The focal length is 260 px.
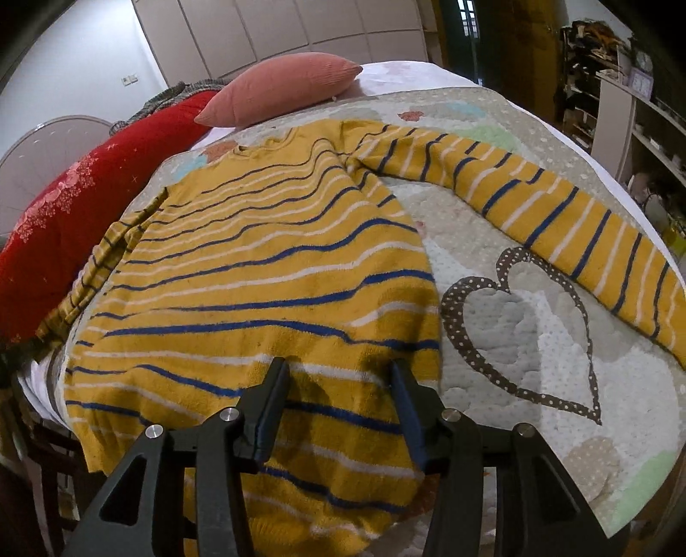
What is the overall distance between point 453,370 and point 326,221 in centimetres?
14.3

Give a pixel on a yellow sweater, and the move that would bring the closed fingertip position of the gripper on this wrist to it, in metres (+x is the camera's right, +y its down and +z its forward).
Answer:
[266, 266], offset (-0.056, -0.058, 0.066)

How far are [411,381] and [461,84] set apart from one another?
0.77 m

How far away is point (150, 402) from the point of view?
138 mm

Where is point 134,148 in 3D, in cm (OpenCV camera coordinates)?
(-54.0, -39.1, 45.6)

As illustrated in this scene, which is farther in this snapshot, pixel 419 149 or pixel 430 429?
pixel 419 149

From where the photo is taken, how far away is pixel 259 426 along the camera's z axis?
0.241ft

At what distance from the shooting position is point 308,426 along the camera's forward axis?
11.4 centimetres

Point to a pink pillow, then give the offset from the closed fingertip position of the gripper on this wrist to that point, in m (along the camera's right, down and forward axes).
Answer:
(283, 85), offset (-0.127, -0.517, 0.320)

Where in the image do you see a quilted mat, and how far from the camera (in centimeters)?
[537,343], 11.8 centimeters

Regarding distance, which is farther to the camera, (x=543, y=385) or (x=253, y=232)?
(x=253, y=232)

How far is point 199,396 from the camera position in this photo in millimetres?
138

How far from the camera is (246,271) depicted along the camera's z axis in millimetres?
199

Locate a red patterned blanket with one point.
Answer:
(64,205)

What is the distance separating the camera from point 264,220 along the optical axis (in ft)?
0.76

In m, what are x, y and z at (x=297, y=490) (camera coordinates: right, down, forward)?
(-0.020, 0.097, 0.104)

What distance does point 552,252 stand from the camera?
0.14 m

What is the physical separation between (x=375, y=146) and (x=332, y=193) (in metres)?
0.08

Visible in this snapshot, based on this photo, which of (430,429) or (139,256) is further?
(139,256)

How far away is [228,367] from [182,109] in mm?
1007

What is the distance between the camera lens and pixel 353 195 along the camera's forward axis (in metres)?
0.19
